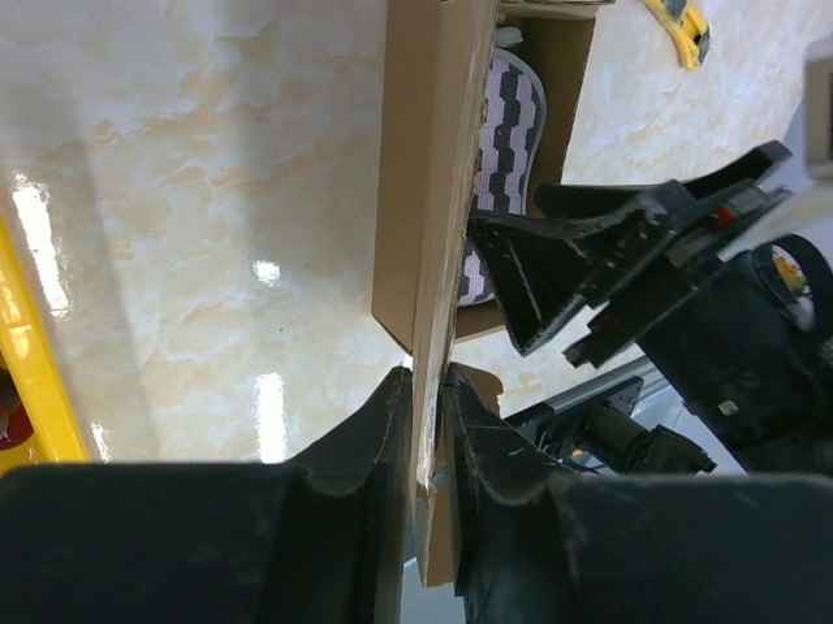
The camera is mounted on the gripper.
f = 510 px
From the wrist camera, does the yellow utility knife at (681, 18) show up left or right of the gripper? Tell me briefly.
Should be right.

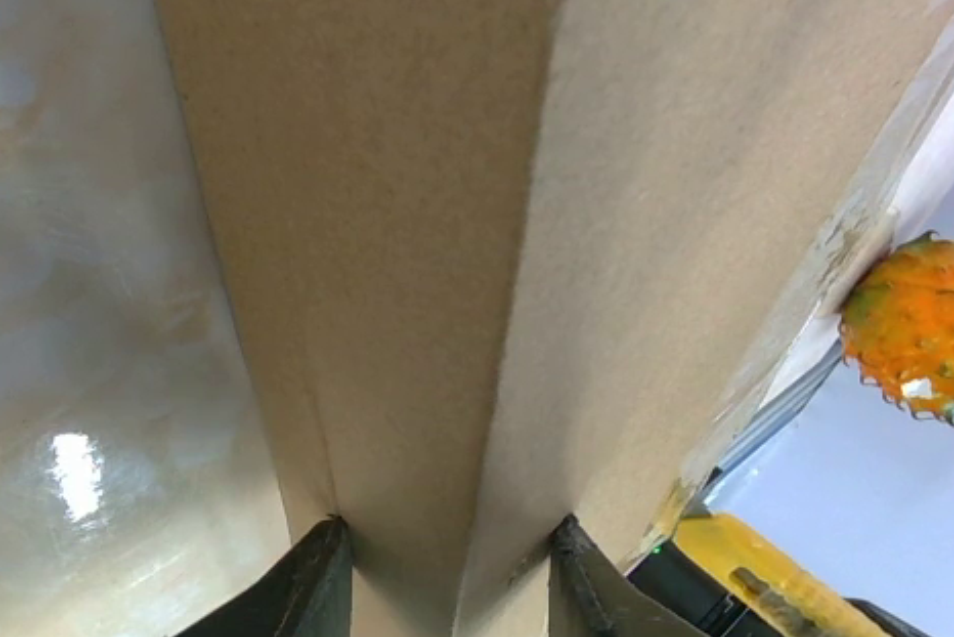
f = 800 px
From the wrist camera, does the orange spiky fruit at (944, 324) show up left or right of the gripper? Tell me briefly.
Should be right.

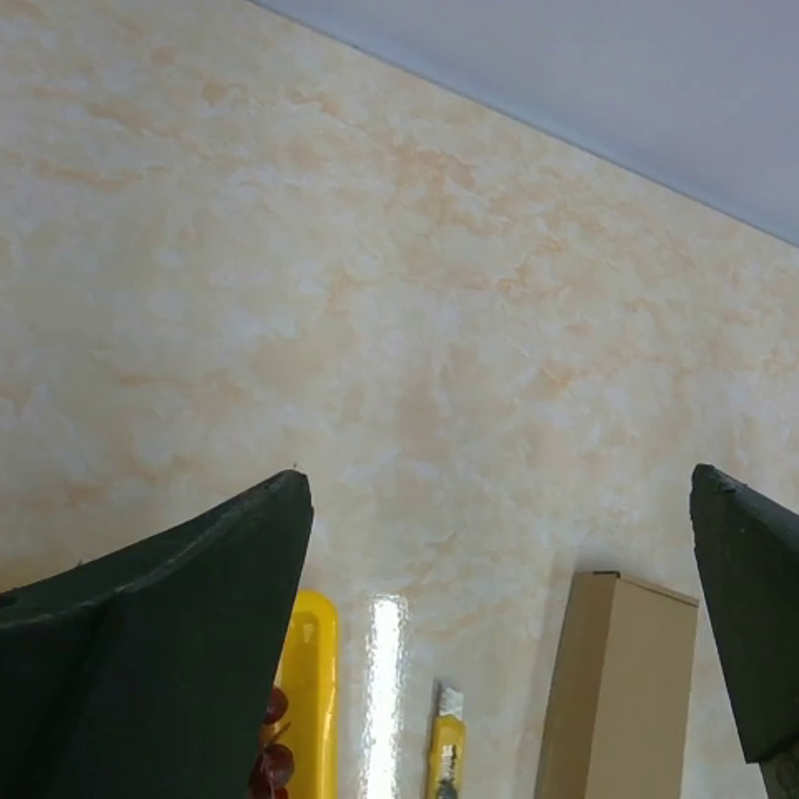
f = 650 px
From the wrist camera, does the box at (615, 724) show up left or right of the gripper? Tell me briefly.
Should be right.

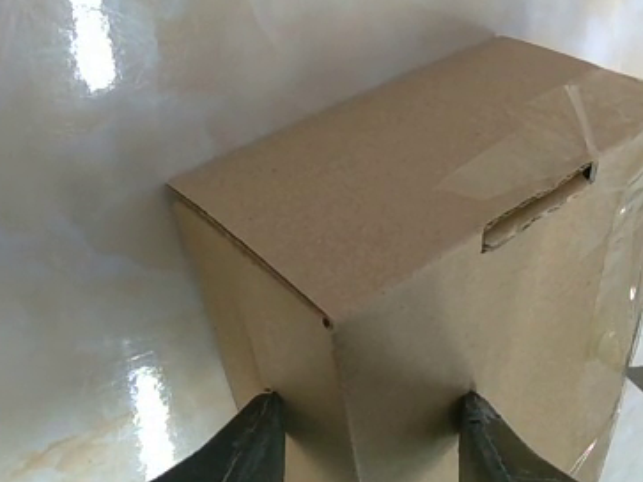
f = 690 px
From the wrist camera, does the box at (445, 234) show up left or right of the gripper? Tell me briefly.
Should be right.

